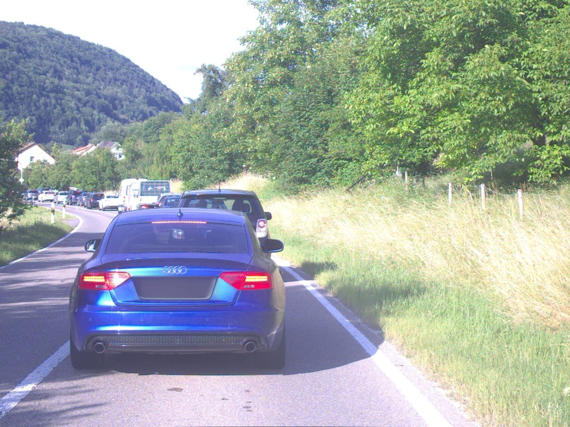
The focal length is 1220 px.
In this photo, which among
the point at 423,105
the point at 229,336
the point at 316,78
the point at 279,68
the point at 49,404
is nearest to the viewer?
the point at 49,404

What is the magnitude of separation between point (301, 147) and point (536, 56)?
3143 centimetres

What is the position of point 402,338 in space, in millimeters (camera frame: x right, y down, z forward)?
(1239, 1314, 12953)

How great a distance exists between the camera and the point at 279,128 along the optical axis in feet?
208

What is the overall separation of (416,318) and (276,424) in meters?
6.41

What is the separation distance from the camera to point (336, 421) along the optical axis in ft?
27.2

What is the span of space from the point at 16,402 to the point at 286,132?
55272mm

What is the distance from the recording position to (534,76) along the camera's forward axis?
1215 inches

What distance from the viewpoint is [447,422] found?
826 centimetres

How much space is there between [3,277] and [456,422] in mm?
15202

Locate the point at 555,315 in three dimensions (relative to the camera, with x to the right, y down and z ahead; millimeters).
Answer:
(2733, 1025, 12380)

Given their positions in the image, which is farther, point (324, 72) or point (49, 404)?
point (324, 72)

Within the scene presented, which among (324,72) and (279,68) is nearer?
(324,72)

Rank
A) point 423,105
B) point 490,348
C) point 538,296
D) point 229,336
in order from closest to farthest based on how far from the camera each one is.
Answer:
point 229,336 < point 490,348 < point 538,296 < point 423,105

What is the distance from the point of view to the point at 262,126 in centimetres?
6818

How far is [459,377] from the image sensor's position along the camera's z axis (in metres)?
9.74

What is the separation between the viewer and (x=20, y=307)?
16054mm

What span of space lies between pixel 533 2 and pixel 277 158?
2459cm

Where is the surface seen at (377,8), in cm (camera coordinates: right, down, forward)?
(244, -537, 3210)

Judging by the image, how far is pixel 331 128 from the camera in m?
56.6

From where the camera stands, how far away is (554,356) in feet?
34.8

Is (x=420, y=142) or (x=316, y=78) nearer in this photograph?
(x=420, y=142)

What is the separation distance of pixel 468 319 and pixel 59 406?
5.57 meters
